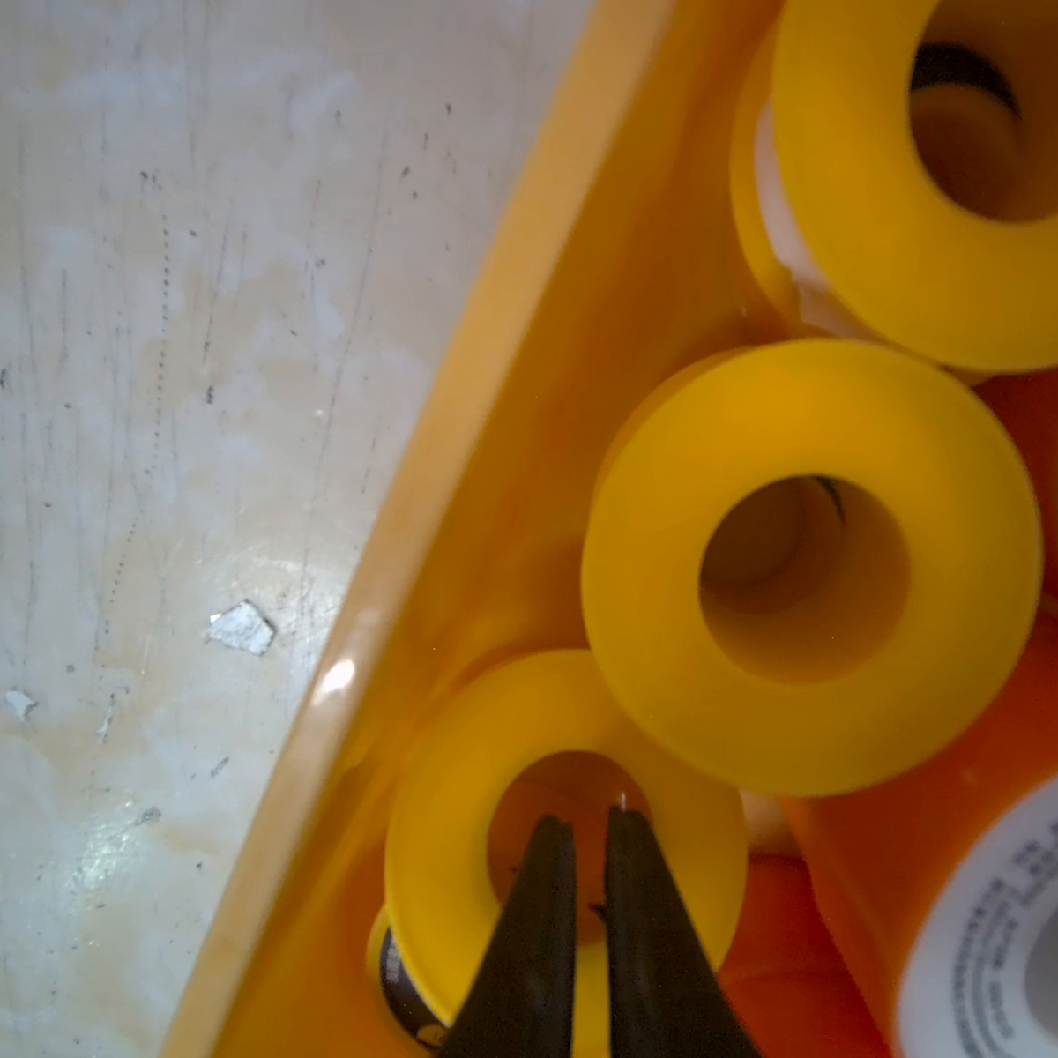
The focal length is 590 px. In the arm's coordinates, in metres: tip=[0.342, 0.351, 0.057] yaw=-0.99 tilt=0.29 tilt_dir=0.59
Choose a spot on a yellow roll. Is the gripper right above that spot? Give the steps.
Yellow roll: pixel (441, 854)
Going straight down, the gripper lands at: (594, 714)
Error right in the image ≈ -0.024 m
Error up in the image ≈ 0.002 m
Image right, in the arm's axes = (cos(yaw), sin(yaw)) = (cos(-0.99), sin(-0.99)) = (0.549, -0.836)
Image up, in the arm's axes = (-sin(yaw), cos(yaw)) = (0.836, 0.549)
Move = error right · image right + error up · image up = -0.024 · (0.549, -0.836) + 0.002 · (0.836, 0.549) = (-0.012, 0.021) m
Goal = tip + move = (0.342, 0.351) + (-0.012, 0.021) = (0.330, 0.372) m
Length of the move = √((-0.012)² + 0.021²) = 0.024 m
Lined up (within 0.02 m)? 0.024 ≥ 0.02, so no
